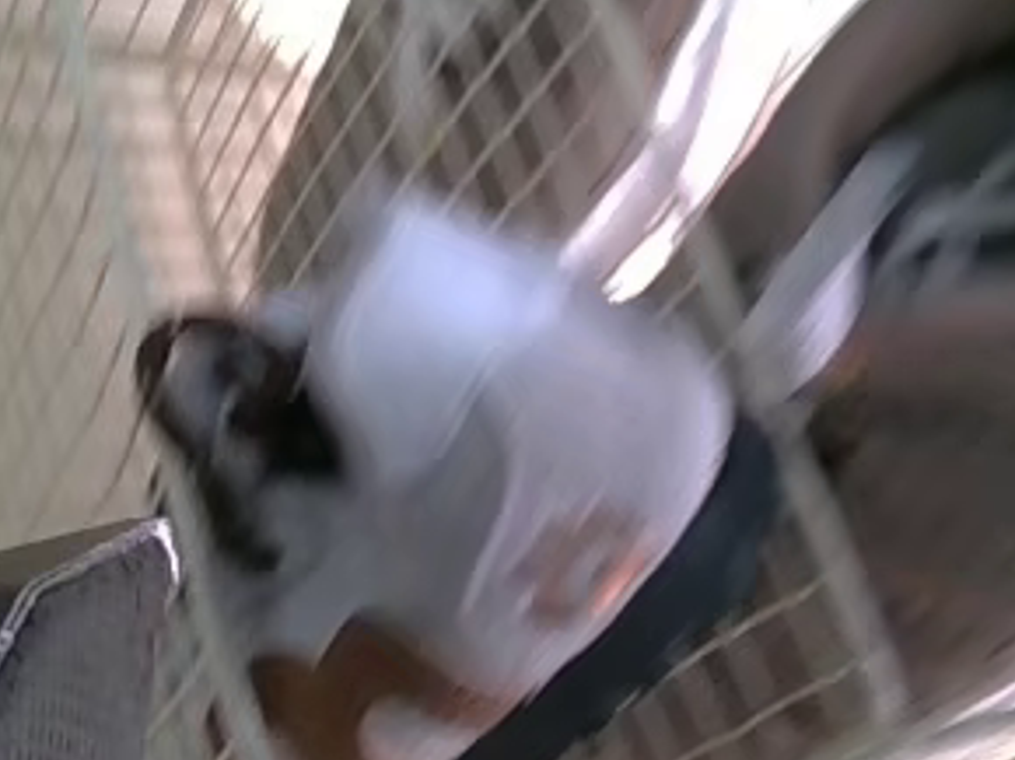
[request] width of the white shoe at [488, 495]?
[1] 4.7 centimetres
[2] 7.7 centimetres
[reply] 2
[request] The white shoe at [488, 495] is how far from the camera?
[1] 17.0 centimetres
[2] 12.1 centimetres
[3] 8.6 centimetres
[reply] 1
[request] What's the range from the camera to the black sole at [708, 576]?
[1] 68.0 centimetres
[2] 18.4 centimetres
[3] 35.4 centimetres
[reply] 2
